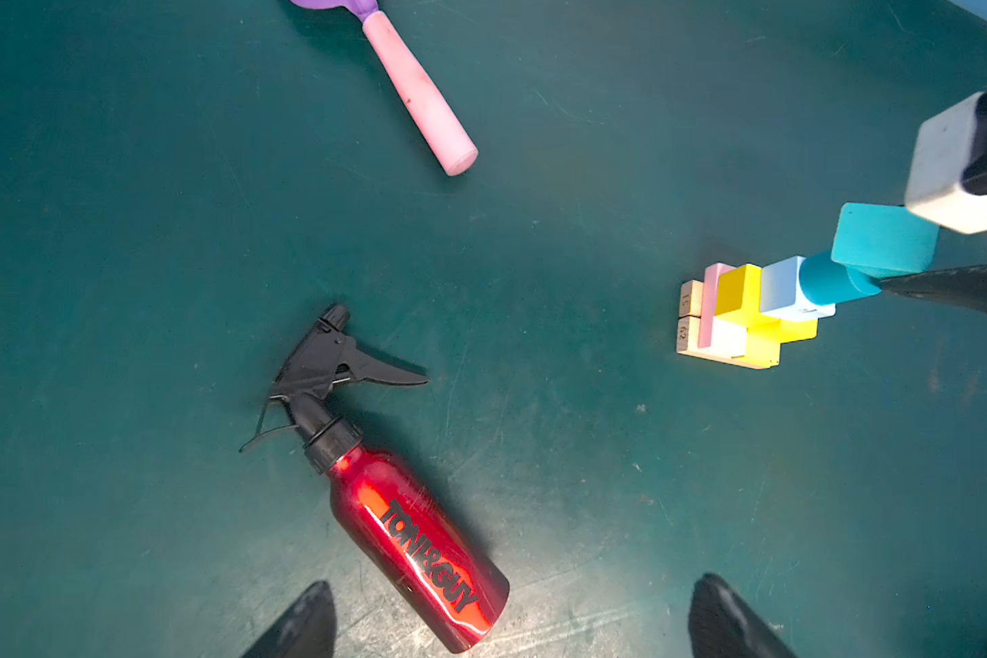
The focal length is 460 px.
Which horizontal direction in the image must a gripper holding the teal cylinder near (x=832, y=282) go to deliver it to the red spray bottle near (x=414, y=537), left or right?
left
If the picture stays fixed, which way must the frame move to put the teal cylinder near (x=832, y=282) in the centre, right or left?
right
